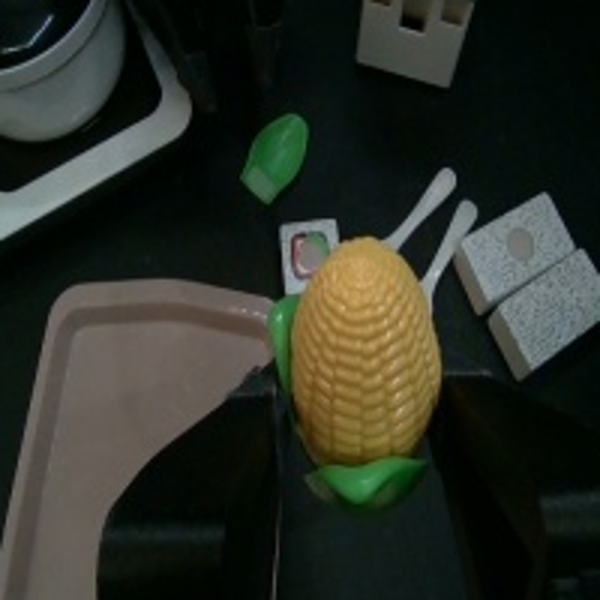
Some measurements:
Of the pair the surface at (403,556) and the surface at (52,148), the one farther out is the surface at (52,148).
The real-world distance between the surface at (403,556) and the surface at (247,262) is approximately 6.8 inches.
The depth of the surface at (406,580) is 10.3 inches.
From the viewpoint of this photo, the surface at (397,97) is 14.6 inches away.
The depth at the surface at (247,262) is 12.9 inches.
Going straight from the surface at (52,148) to the surface at (397,97) covers 9.7 inches.
Judging by eye, the surface at (31,112) is 11.3 inches from the camera.
Looking through the camera, the surface at (184,175) is about 13.8 inches away.
